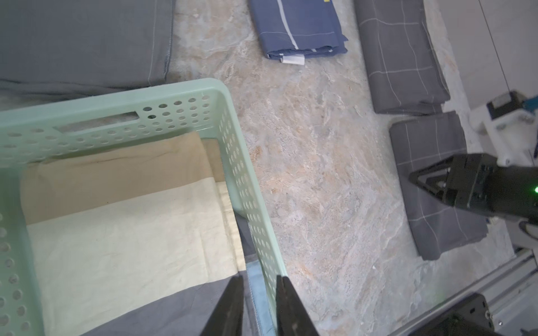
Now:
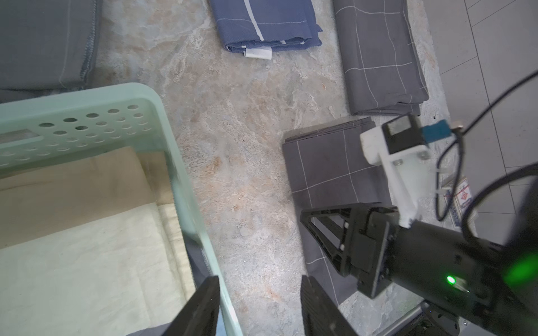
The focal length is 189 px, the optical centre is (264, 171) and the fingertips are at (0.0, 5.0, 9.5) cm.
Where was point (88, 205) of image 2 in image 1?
[163, 177]
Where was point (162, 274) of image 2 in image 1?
[219, 237]
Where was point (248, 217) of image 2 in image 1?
[284, 200]
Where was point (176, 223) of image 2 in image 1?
[227, 198]
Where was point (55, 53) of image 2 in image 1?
[144, 60]
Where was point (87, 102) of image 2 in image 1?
[177, 92]
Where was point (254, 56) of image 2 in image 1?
[289, 62]
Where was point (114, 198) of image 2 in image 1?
[184, 172]
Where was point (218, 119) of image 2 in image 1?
[259, 115]
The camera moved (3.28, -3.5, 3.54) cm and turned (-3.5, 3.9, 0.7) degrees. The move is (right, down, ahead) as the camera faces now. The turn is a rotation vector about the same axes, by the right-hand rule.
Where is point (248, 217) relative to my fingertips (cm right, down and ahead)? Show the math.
Match in image 1: (284, 200)
Lens distortion: small
Without the rotation = (284, 200) rotated by (3.5, -3.9, -0.7) degrees = (271, 188)
Parallax in y = 188 - 217 = -29 px
Pixels from centre = 188 - 171 = 17 px
Depth = (focal length · move down - pixels from centre · move ahead) / parallax = (189 · (-3.5) - 17 · 3.54) / (-29) = (-661.5 - 60.18) / (-29) = -721.68 / (-29) = 24.9 cm
Right of the camera ≈ -2.1 cm
Down from the camera ≈ 5.7 cm
From the fingertips = (right, down, depth) - fingertips = (-2.1, 5.7, 24.9) - (0.0, 5.0, 9.5) = (-2.1, 0.7, 15.4) cm
Between the fingers? no
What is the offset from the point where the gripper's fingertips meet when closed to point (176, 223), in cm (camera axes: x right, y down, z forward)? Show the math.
Match in image 1: (227, 198)
Lens distortion: small
Without the rotation = (227, 198) rotated by (3.5, -3.9, -0.7) degrees = (214, 187)
Parallax in x = 214 - 176 = 38 px
Pixels from centre = 214 - 264 = -50 px
Depth = (focal length · move right - pixels from centre · move ahead) / parallax = (189 · 3.28 - (-50) · 3.54) / 38 = (619.92 - (-177)) / 38 = 796.92 / 38 = 21.0 cm
Right of the camera ≈ -9.8 cm
Down from the camera ≈ 5.4 cm
From the fingertips = (right, down, depth) - fingertips = (-9.8, 5.4, 21.0) - (0.0, 5.0, 9.5) = (-9.8, 0.4, 11.5) cm
Between the fingers? no
